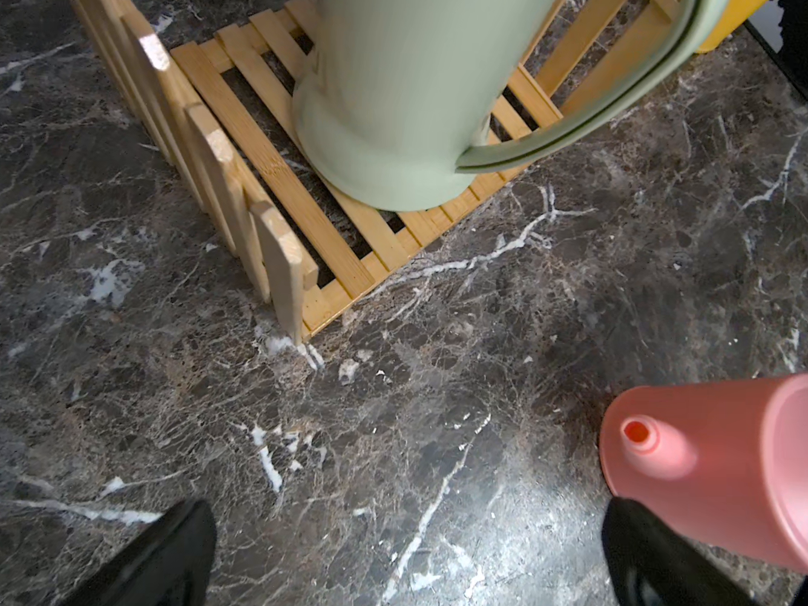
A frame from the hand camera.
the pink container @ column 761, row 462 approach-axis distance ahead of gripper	77 millimeters
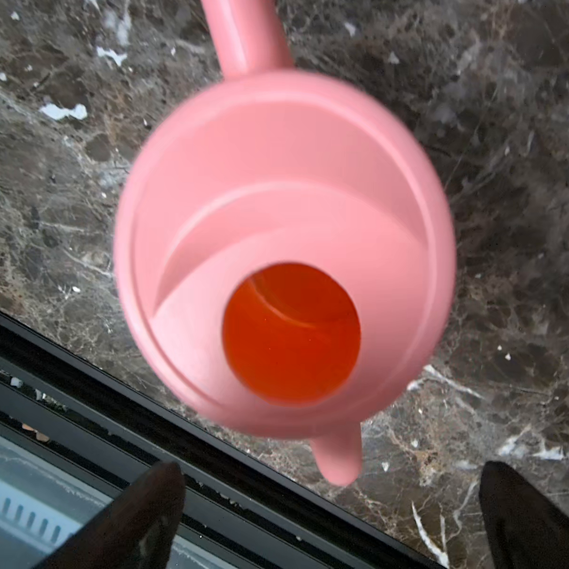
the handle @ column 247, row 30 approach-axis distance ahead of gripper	55 millimeters
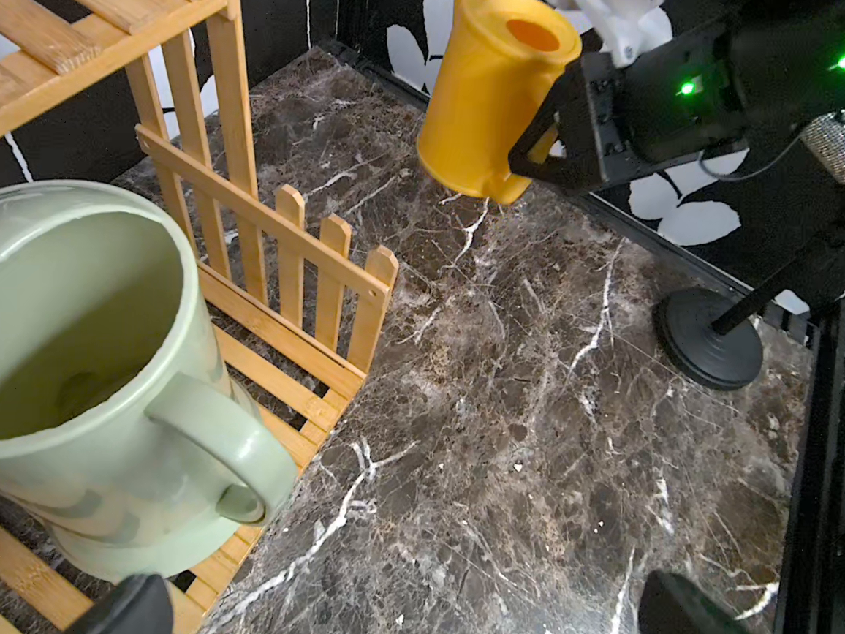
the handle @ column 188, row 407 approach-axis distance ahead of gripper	84 millimeters
